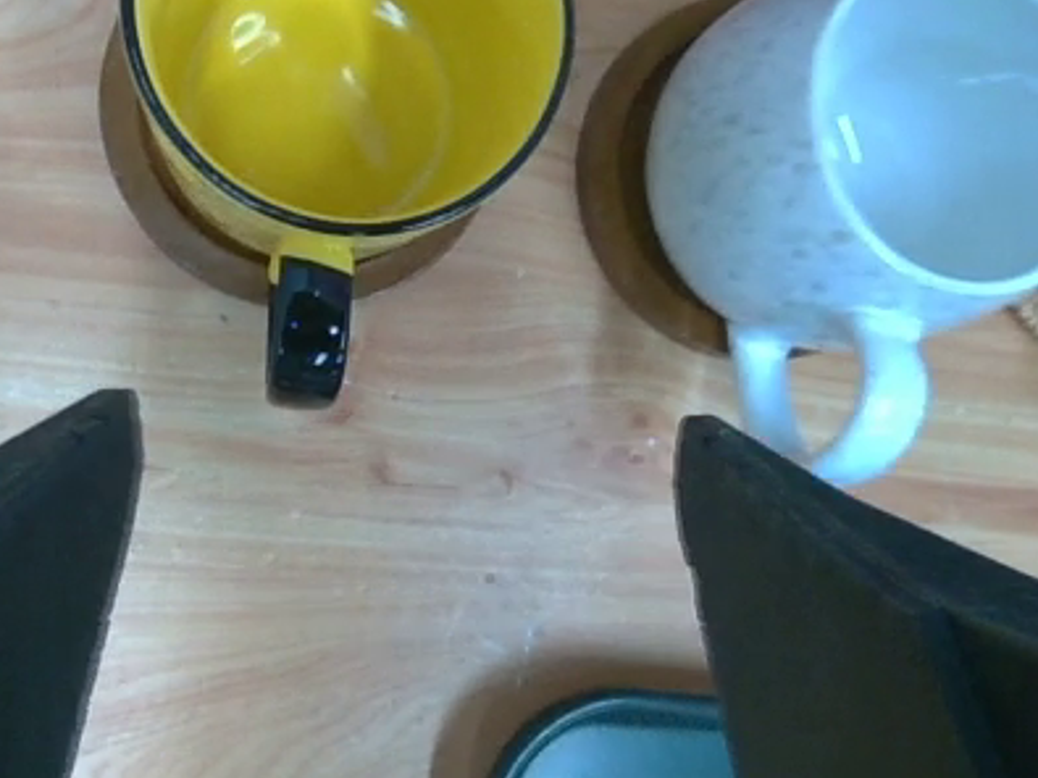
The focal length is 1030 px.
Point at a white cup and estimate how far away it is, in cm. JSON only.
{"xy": [884, 143], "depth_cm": 27.3}
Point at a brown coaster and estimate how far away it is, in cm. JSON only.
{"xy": [219, 261], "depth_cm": 27.2}
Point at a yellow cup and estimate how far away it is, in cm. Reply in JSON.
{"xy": [348, 6], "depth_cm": 27.9}
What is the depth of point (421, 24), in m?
0.275
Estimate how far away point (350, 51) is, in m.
0.283
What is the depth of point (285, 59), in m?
0.281
